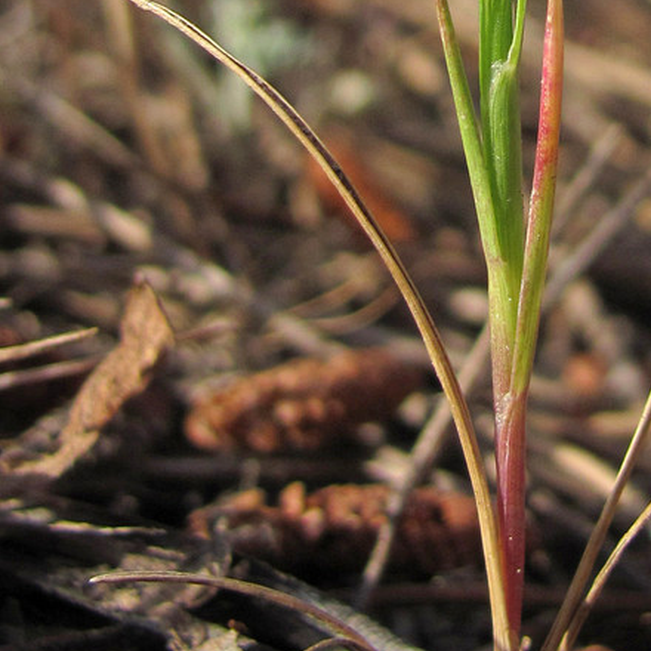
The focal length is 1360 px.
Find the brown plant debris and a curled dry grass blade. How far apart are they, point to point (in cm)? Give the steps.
Brown plant debris: pixel (346, 527), depth ≈ 7.3 cm
Curled dry grass blade: pixel (406, 293), depth ≈ 5.9 cm
Offset across the image ≈ 1.4 cm
Depth offset = 7.3 − 5.9 = 1.4 cm
Total distance = √(offset across the image² + depth offset²) = √(1.4² + 1.4²) = 2.0 cm
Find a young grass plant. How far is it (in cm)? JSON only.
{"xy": [484, 164], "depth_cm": 5.7}
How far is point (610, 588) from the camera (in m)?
0.08
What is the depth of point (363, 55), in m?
0.12
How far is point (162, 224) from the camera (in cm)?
9.4
